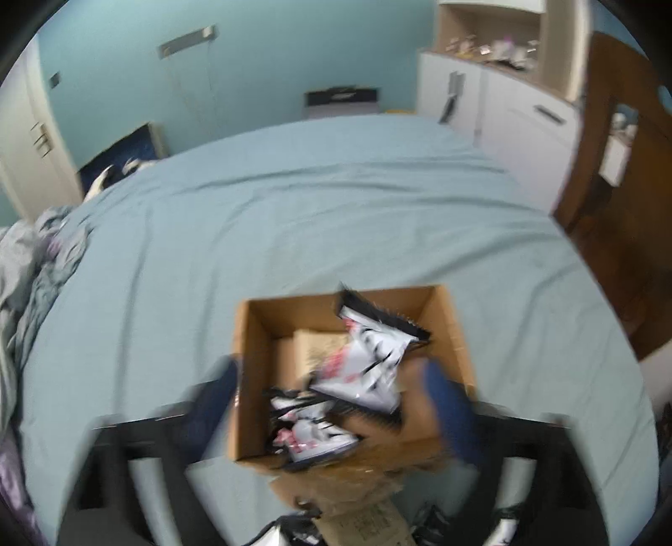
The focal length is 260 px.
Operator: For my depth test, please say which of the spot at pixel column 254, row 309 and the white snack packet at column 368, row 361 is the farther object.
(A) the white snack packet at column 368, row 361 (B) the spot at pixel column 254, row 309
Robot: (B) the spot at pixel column 254, row 309
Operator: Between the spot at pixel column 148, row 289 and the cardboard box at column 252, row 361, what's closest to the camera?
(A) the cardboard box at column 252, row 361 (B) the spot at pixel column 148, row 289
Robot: (A) the cardboard box at column 252, row 361
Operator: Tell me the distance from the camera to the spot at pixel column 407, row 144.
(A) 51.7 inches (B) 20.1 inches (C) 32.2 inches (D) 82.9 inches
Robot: (B) 20.1 inches
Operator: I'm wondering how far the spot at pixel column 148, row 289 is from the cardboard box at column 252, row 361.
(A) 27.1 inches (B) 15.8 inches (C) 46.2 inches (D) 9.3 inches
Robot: (D) 9.3 inches
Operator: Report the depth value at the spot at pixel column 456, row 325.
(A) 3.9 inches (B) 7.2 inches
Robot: (B) 7.2 inches
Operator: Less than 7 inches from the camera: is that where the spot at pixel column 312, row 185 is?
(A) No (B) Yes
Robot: (A) No
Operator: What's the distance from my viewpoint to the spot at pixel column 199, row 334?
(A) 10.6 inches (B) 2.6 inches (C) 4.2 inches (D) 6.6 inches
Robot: (A) 10.6 inches
